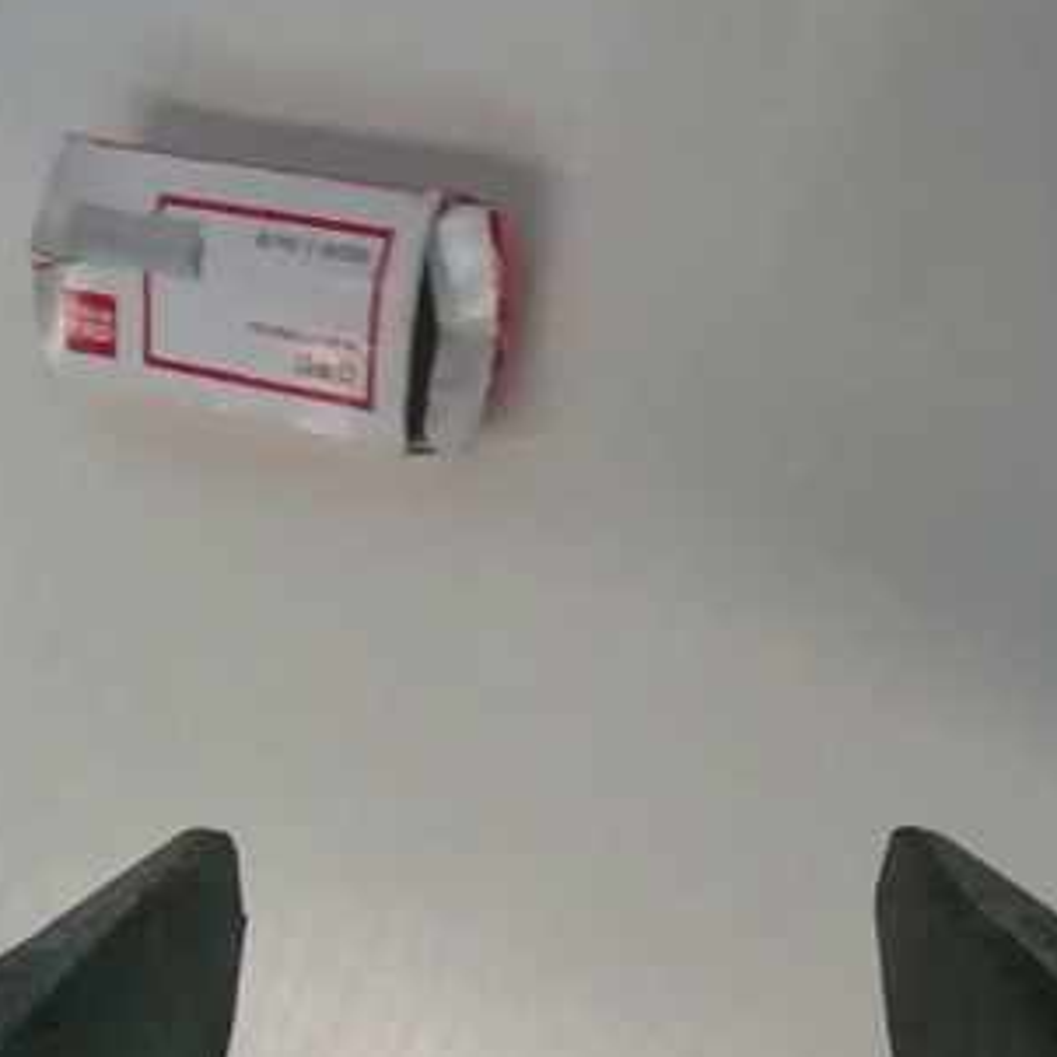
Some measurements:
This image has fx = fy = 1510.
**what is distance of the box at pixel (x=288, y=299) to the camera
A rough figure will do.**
approx. 0.22 m

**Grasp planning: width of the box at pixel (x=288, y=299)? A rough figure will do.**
approx. 0.04 m

